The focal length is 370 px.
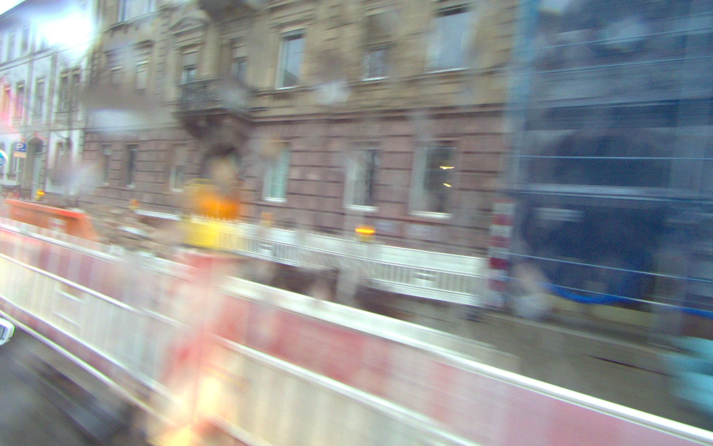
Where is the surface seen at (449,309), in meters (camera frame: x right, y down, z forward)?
(1.79, 1.43, 7.15)

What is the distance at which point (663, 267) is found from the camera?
7.15 meters

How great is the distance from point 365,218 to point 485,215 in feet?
10.7

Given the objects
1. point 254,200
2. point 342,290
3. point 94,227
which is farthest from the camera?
point 254,200

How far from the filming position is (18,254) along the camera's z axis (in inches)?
146

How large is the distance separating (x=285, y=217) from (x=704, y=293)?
1007 cm

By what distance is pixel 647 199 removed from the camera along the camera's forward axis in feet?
19.5

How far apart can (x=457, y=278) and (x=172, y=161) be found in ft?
41.1

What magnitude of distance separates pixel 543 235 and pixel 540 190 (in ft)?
2.61

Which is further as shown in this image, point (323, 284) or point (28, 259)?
point (323, 284)

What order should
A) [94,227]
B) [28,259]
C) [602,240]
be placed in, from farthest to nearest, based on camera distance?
[602,240], [94,227], [28,259]

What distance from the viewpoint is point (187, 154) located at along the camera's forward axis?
1435cm

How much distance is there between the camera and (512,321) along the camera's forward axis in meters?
6.70

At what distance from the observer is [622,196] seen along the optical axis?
607 cm

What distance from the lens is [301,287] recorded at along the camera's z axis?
6.82m

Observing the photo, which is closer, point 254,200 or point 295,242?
point 295,242

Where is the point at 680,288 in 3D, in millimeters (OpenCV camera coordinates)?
(6032, 997, 6862)

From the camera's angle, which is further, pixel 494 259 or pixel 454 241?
pixel 454 241

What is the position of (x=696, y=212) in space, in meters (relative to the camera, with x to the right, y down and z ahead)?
(5.10, -0.29, 5.53)

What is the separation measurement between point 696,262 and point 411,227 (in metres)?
5.61

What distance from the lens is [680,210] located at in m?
5.79

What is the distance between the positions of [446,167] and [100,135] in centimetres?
1679

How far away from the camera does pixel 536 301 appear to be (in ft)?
27.3
